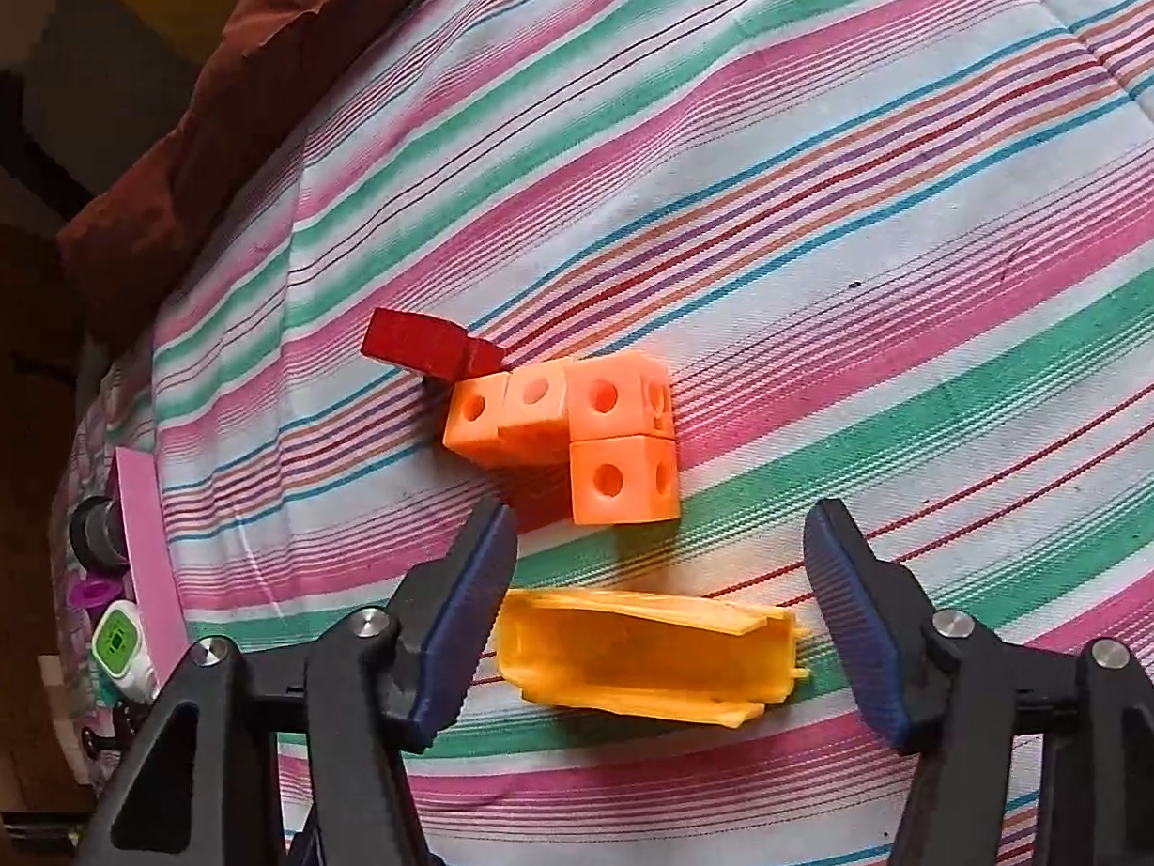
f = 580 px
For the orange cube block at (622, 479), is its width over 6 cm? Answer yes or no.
no
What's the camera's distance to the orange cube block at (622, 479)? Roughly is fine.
approximately 13 cm
